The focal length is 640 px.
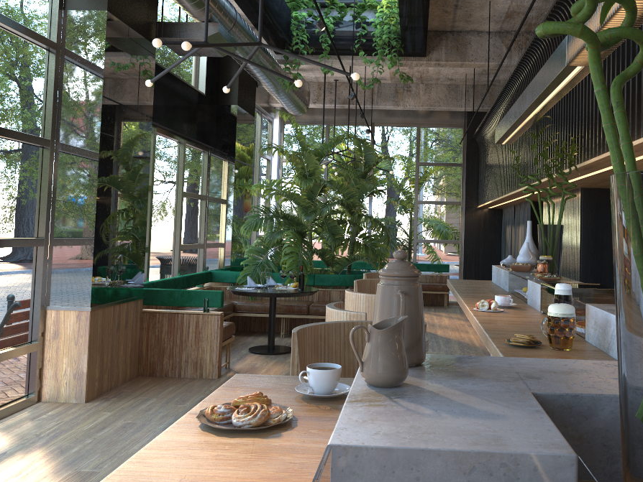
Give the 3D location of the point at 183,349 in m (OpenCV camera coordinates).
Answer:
(-1.33, 1.05, 6.49)

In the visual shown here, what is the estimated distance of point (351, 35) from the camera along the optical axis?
29.1 ft

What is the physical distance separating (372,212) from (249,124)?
4128 millimetres

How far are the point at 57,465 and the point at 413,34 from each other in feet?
20.5

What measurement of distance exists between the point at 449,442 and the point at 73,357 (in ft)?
17.3

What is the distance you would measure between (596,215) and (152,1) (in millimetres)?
5147

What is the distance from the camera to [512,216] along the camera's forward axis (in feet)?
36.6

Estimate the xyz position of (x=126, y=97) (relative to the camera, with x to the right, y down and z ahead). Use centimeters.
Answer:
(-176, -132, 597)

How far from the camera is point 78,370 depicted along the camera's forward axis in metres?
5.57

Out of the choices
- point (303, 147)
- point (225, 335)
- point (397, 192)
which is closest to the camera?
point (225, 335)

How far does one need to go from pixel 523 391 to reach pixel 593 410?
4.9 inches

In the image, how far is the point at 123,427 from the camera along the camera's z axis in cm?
492

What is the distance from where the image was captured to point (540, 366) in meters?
1.31

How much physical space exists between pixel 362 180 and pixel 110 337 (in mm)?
4693

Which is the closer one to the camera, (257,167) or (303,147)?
(303,147)

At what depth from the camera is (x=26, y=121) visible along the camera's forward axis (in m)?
5.28

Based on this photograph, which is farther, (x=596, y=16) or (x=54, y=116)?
(x=54, y=116)

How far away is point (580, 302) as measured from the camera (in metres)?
2.66

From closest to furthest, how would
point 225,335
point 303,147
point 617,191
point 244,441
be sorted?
1. point 617,191
2. point 244,441
3. point 225,335
4. point 303,147

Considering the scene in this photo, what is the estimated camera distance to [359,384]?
1.15 meters

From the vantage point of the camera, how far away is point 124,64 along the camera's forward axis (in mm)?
5884

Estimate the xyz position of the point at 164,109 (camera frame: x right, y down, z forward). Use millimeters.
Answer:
(-1817, -1537, 7576)
